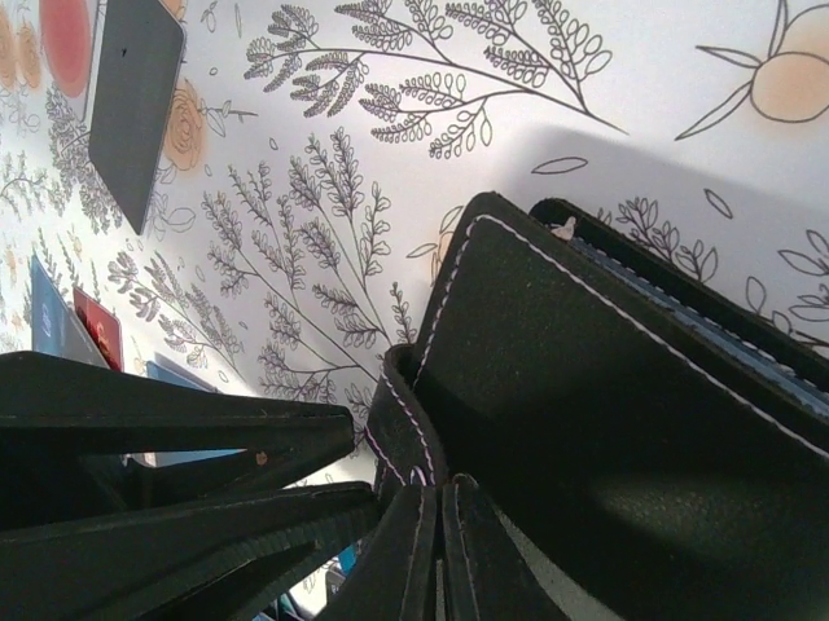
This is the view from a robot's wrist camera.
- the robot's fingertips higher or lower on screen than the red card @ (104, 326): lower
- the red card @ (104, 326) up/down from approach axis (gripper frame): 46mm down
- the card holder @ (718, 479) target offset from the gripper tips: 35mm to the right, then 22mm up, then 16mm back
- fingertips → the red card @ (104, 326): 234mm
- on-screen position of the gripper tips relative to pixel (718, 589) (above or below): above
